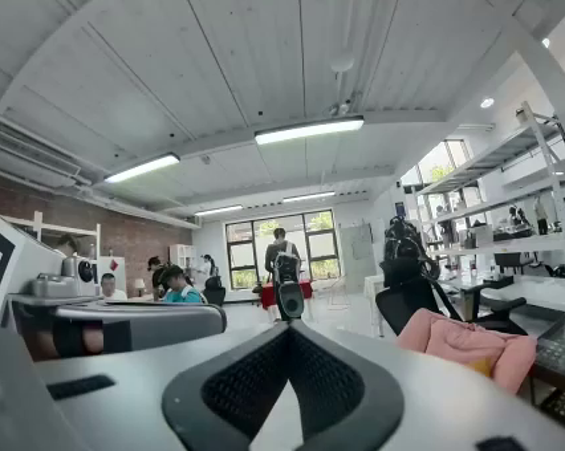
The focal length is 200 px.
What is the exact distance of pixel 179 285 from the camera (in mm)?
2047

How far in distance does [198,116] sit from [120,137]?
1128 millimetres

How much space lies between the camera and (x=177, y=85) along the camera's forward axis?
1602mm

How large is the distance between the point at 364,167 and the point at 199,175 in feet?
10.871

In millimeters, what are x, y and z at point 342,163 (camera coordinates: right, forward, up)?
(1173, 3715, 1212)

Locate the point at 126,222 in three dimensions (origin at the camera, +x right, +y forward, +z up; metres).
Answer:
(-3.381, 3.778, 0.066)

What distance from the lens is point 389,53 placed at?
1.371 meters

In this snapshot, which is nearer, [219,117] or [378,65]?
[378,65]

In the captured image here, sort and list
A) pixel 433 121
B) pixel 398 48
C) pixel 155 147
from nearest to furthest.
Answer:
pixel 398 48
pixel 433 121
pixel 155 147

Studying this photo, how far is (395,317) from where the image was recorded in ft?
3.405

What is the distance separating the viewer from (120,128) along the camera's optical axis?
1.936 meters

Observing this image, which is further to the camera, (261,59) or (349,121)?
(349,121)

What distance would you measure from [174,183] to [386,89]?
3.869 m

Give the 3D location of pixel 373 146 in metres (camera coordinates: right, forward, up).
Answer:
(1.545, 3.098, 1.359)

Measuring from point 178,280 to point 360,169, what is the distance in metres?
3.885

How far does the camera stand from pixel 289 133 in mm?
2049

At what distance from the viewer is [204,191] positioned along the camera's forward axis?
4.304m

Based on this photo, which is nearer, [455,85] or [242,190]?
[455,85]

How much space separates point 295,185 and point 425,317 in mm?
3688

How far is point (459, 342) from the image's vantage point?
1.815 feet

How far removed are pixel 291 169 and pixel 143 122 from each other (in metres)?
2.561

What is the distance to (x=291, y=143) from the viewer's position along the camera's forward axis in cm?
289.6

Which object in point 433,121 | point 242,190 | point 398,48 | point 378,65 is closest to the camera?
point 398,48
